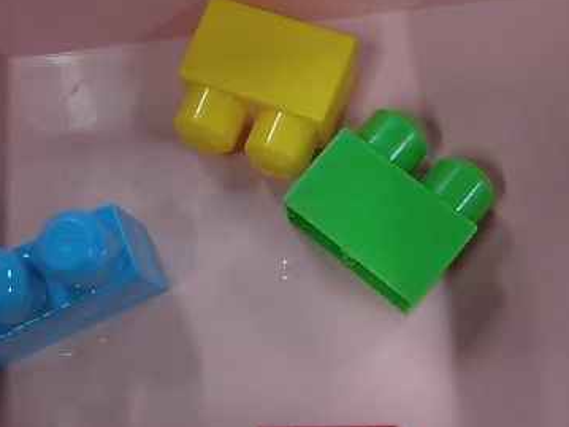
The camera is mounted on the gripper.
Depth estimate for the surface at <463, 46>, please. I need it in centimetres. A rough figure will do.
32 centimetres from the camera.

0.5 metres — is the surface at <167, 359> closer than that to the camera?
Yes.

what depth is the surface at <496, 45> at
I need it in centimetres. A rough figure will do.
Maybe 32 centimetres.

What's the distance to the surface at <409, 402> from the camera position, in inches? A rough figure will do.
Roughly 11 inches from the viewpoint.

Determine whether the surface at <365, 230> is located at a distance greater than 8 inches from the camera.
Yes.

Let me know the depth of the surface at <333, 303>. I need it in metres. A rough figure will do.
Looks like 0.30 metres.

